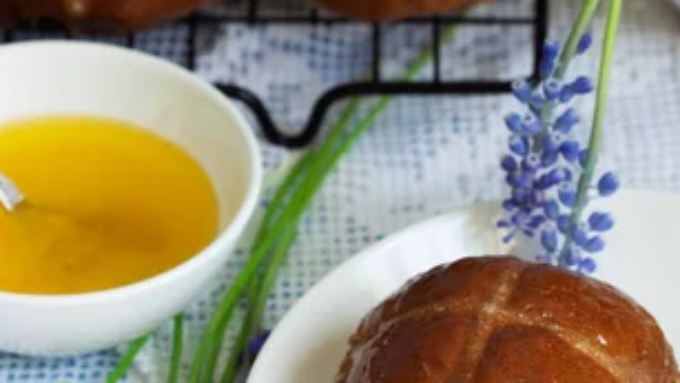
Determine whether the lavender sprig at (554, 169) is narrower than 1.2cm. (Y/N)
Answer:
N
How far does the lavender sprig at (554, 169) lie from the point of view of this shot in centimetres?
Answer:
66.0
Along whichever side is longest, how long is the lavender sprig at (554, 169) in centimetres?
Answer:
5.0
